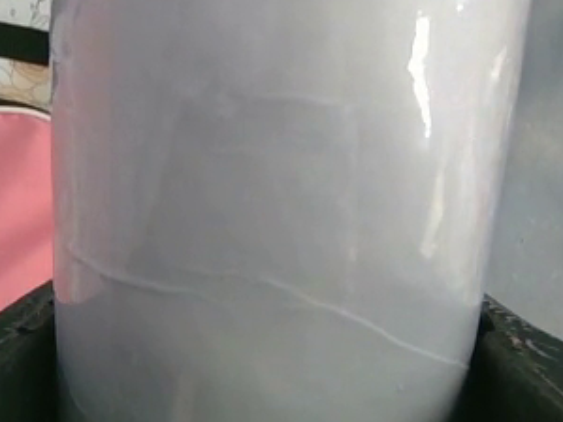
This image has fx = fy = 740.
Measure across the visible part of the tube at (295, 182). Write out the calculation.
True size ≈ 5.6 cm
Edge pixels: (55, 182), (498, 182)
Size in the image = 498 − 55 = 443 px
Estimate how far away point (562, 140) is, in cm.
57.2
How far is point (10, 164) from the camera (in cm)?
34.9
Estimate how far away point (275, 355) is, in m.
0.084
